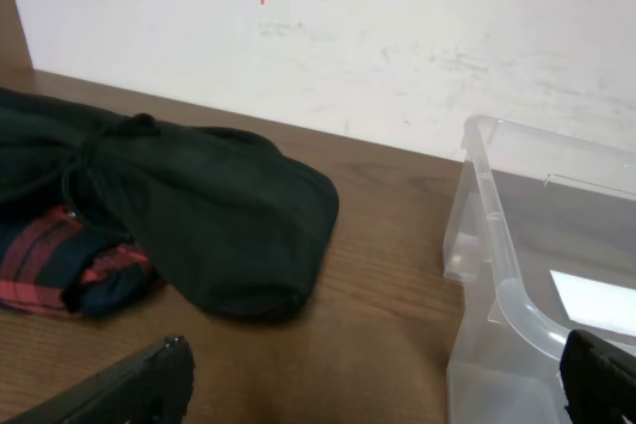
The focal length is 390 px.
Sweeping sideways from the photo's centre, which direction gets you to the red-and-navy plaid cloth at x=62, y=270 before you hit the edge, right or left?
left
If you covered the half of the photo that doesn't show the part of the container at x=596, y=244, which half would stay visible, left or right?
right
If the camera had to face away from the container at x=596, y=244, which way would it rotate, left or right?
left
